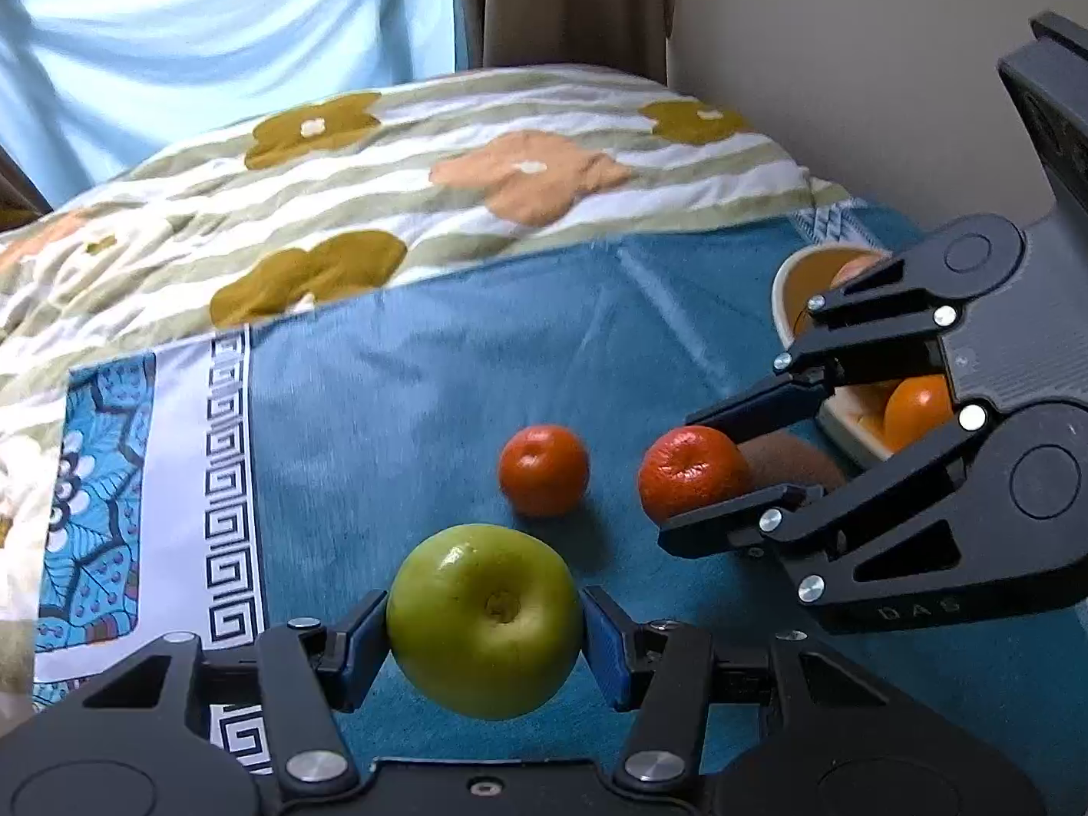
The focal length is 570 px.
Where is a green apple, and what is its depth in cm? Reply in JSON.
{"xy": [485, 621], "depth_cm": 12.9}
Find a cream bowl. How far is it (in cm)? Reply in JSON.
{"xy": [792, 301], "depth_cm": 27.6}
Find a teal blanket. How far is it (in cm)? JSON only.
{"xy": [420, 385], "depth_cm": 28.7}
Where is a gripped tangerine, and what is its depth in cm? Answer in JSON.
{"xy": [692, 471], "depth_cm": 18.1}
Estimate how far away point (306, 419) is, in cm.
27.9
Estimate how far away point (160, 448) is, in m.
0.273
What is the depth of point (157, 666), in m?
0.082
